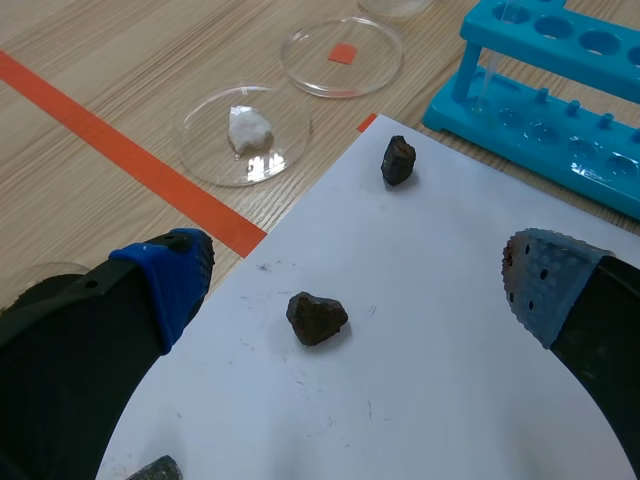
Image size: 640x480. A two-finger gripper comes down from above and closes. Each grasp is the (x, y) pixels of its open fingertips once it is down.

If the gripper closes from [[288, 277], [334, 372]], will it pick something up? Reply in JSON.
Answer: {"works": true}

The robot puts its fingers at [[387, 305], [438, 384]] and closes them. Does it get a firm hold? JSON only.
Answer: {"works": false, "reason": "misses"}

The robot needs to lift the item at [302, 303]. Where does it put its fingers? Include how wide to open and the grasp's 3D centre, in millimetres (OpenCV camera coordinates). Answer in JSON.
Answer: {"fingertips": [[267, 328], [367, 307]], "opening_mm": 50, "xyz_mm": [-3, 35, 195]}

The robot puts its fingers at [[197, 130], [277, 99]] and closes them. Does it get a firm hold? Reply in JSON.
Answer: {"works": false, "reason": "slips"}

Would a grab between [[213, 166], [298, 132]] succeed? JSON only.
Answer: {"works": false, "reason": "slips"}

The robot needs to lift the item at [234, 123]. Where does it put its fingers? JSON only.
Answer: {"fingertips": [[212, 142], [285, 123]]}

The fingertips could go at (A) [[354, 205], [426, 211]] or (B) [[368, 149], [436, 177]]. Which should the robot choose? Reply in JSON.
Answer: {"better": "B", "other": "misses"}

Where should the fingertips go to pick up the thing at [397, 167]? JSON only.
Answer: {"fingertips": [[363, 165], [430, 174]]}

